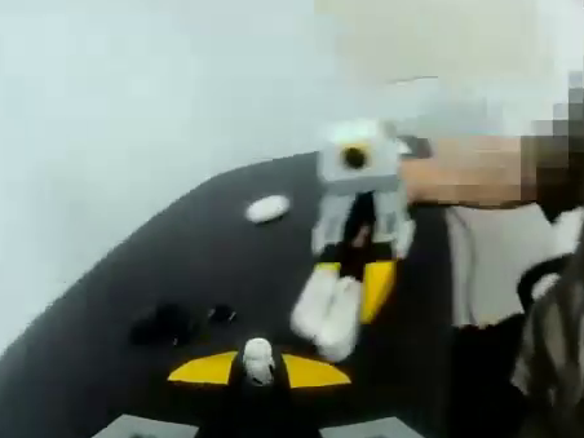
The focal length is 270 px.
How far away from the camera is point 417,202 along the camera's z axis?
0.334m

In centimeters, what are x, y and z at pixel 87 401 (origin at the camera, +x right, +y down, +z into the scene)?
(-20.6, 18.9, 17.5)

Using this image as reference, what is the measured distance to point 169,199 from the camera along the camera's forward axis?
76.6cm

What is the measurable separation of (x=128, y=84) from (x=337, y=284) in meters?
0.794

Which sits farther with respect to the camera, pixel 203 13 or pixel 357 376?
pixel 203 13

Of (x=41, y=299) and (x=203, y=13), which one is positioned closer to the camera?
(x=41, y=299)

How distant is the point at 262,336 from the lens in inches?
8.68

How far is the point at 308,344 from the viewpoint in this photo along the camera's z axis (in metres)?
0.201

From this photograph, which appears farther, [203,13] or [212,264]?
[203,13]

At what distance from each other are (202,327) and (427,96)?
701 millimetres

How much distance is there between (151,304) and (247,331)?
0.543 ft

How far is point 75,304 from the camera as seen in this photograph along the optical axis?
0.373m

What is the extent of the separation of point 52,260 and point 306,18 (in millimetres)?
869

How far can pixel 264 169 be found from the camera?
751mm

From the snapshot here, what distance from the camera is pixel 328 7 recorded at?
1.809ft

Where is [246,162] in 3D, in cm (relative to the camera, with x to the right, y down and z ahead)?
(-15.3, -19.4, 90.9)

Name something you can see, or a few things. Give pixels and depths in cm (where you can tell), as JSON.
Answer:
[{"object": "small white earphone", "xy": [257, 358]}, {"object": "black table", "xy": [97, 365], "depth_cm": 22.4}, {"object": "white charging case", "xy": [327, 305], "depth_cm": 18.5}]

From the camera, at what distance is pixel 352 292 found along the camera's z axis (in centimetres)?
19.1
